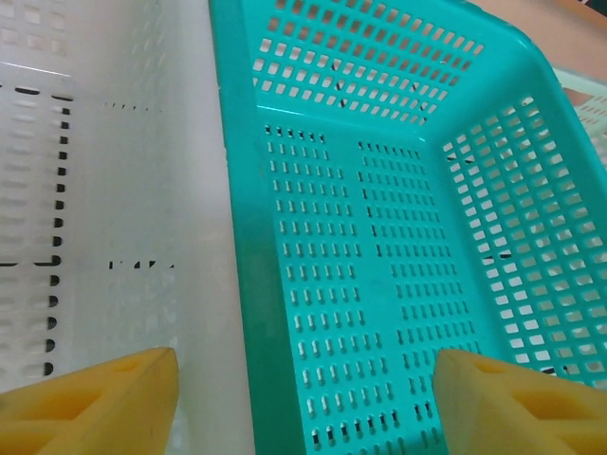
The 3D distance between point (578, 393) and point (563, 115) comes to 0.27 meters.
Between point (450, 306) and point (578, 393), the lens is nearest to point (578, 393).
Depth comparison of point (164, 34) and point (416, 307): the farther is point (416, 307).
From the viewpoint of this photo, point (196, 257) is 0.10 meters away.
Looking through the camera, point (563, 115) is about 0.27 meters away.
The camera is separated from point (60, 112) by 0.20 meters.
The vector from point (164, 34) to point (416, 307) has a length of 0.22 meters.
